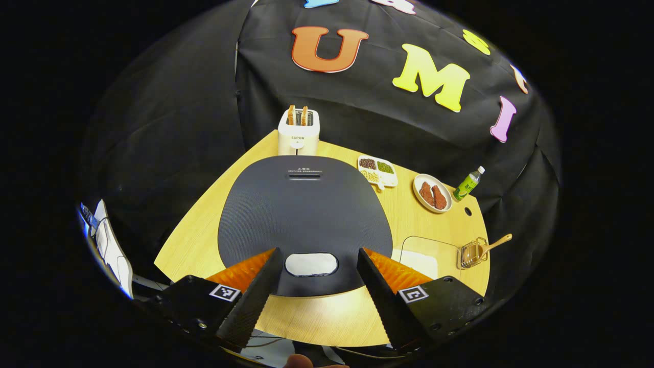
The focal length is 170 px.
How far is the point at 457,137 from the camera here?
0.528m

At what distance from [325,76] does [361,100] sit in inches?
7.48

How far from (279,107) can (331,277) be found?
0.761m

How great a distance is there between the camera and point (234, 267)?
99mm

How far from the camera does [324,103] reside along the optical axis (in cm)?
61.0

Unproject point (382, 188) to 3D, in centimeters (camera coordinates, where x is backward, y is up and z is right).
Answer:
(-49.3, -1.2, 17.9)

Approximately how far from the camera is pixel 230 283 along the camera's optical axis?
0.075 metres

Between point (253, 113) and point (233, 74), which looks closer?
point (233, 74)

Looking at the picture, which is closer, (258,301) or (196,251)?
(258,301)

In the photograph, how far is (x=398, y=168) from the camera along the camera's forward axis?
61.7 centimetres

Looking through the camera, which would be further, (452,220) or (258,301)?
(452,220)

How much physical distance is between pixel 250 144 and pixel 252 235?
0.819 metres

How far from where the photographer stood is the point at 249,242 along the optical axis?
0.532 feet

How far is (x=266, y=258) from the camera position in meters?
0.123

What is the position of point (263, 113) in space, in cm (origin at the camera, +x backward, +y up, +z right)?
(-69.3, 40.3, -30.5)

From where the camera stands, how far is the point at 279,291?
129mm

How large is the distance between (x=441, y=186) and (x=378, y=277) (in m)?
0.644
